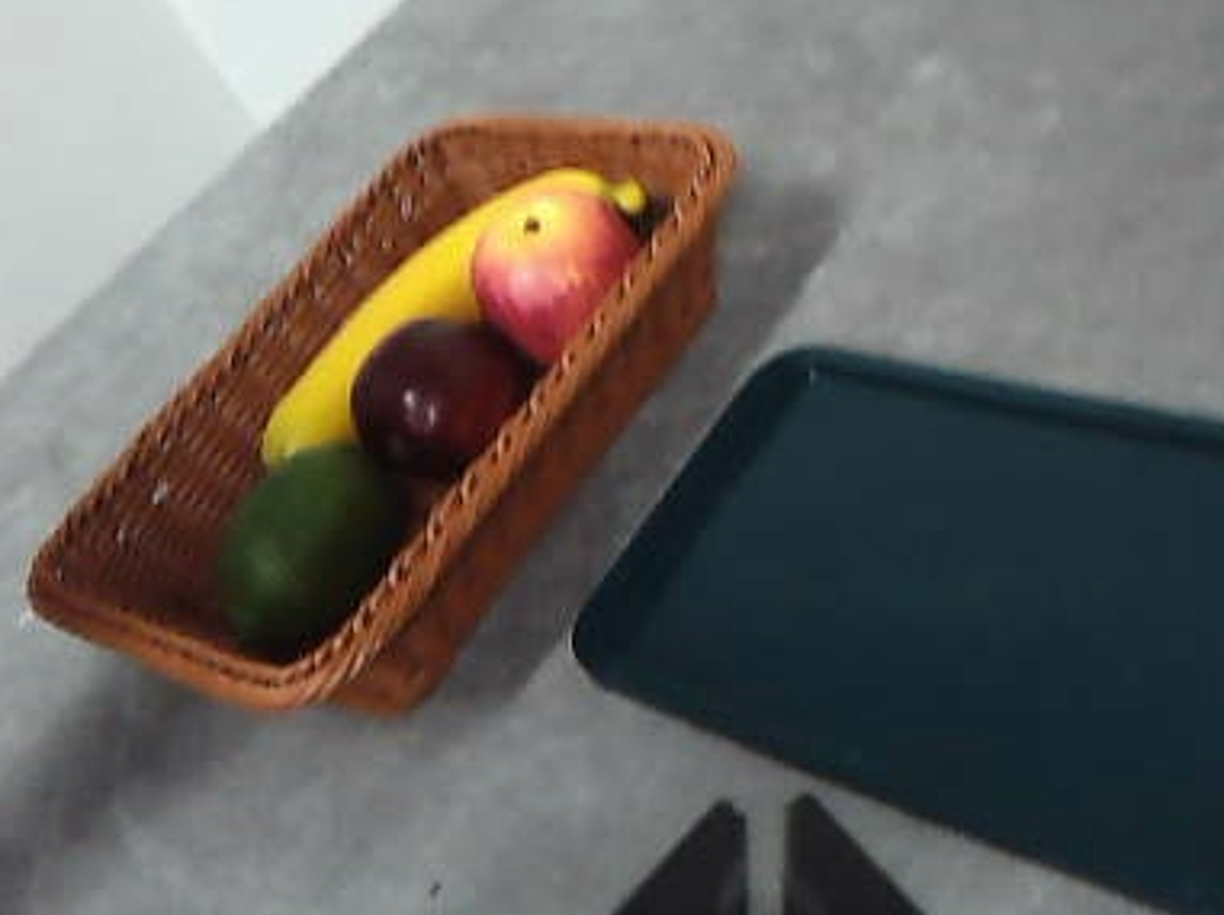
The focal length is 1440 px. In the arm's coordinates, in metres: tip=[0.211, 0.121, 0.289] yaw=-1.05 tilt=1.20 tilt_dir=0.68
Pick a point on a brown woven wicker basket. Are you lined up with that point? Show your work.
Brown woven wicker basket: at (544, 467)
Going straight down, the gripper lands: below the image
Error right in the image ≈ -0.175 m
Error up in the image ≈ 0.328 m
Image right, in the arm's axes = (cos(yaw), sin(yaw)) = (cos(-1.05), sin(-1.05)) = (0.498, -0.867)
Image up, in the arm's axes = (-sin(yaw), cos(yaw)) = (0.867, 0.498)
Move = error right * image right + error up * image up = -0.175 * (0.498, -0.867) + 0.328 * (0.867, 0.498) = (0.197, 0.315) m
Goal = tip + move = (0.211, 0.121) + (0.197, 0.315) = (0.408, 0.436) m
Length of the move = sqrt(0.197^2 + 0.315^2) = 0.372 m
Lined up (within 0.02 m)? 0.372 >= 0.02, so no
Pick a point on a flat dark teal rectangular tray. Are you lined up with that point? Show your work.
Flat dark teal rectangular tray: at (1055, 618)
Going straight down, the gripper lands: below the image
Error right in the image ≈ -0.004 m
Error up in the image ≈ 0.230 m
Image right, in the arm's axes = (cos(yaw), sin(yaw)) = (cos(-1.05), sin(-1.05)) = (0.498, -0.867)
Image up, in the arm's axes = (-sin(yaw), cos(yaw)) = (0.867, 0.498)
Move = error right * image right + error up * image up = -0.004 * (0.498, -0.867) + 0.230 * (0.867, 0.498) = (0.197, 0.118) m
Goal = tip + move = (0.211, 0.121) + (0.197, 0.118) = (0.408, 0.239) m
Length of the move = sqrt(0.197^2 + 0.118^2) = 0.230 m
Lined up (within 0.02 m)? 0.230 >= 0.02, so no
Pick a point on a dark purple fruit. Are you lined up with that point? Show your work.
Dark purple fruit: at (435, 396)
Going straight down, the gripper lands: below the image
Error right in the image ≈ -0.208 m
Error up in the image ≈ 0.351 m
Image right, in the arm's axes = (cos(yaw), sin(yaw)) = (cos(-1.05), sin(-1.05)) = (0.498, -0.867)
Image up, in the arm's axes = (-sin(yaw), cos(yaw)) = (0.867, 0.498)
Move = error right * image right + error up * image up = -0.208 * (0.498, -0.867) + 0.351 * (0.867, 0.498) = (0.201, 0.355) m
Goal = tip + move = (0.211, 0.121) + (0.201, 0.355) = (0.412, 0.476) m
Length of the move = sqrt(0.201^2 + 0.355^2) = 0.408 m
Lined up (within 0.02 m)? 0.408 >= 0.02, so no
